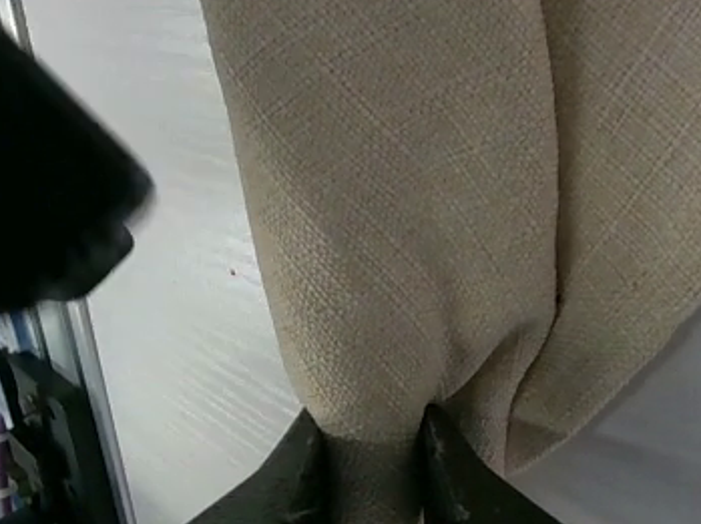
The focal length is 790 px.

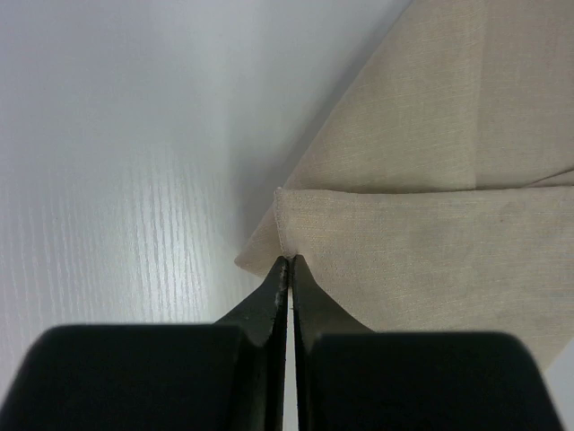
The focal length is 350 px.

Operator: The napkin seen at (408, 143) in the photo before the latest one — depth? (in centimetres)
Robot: It's about 11.7 centimetres away.
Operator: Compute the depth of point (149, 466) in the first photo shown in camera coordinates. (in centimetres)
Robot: Close to 28.5 centimetres.
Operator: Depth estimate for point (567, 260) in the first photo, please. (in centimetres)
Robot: It's roughly 12.3 centimetres from the lens.
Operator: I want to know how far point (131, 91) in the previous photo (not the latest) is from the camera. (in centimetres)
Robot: That's 20.7 centimetres.
